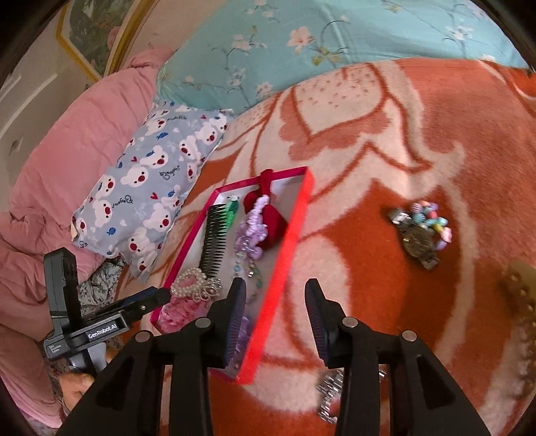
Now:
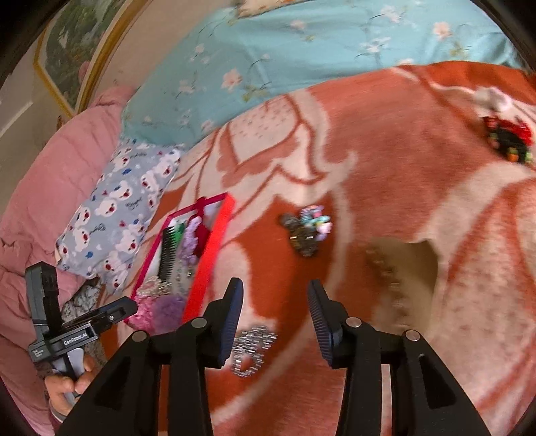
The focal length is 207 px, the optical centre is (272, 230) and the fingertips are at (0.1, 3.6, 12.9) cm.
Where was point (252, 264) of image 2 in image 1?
[350, 271]
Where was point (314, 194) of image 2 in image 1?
[421, 186]
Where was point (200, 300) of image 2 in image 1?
[273, 313]
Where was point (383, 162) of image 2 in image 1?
[495, 165]
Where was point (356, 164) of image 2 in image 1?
[466, 160]
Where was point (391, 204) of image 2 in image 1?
[513, 219]
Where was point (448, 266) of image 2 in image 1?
out of view
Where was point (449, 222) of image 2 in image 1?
out of view
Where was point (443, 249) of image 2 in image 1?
out of view
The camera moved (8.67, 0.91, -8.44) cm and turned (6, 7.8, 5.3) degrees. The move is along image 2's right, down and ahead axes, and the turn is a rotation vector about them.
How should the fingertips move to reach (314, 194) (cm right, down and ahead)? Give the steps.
Same point in image 1: (421, 186)
Lens distortion: too large to triangulate
Depth ~ 32.2 cm
Right of the camera ~ 6.7 cm
Down from the camera ~ -5.8 cm
From the fingertips = (right, down, depth) - fingertips = (6.7, -5.8, 32.2) - (0.1, 3.6, 12.9) = (6.6, -9.4, 19.3) cm
Between the fingers? no
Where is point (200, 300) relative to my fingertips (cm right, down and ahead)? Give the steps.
Same point in image 1: (273, 313)
Lens distortion: too large to triangulate
Depth ~ 27.8 cm
Right of the camera ~ -10.5 cm
Down from the camera ~ 10.2 cm
From the fingertips = (right, down, depth) - fingertips = (-10.5, 10.2, 27.8) - (0.1, 3.6, 12.9) = (-10.6, 6.6, 14.9) cm
Between the fingers? no
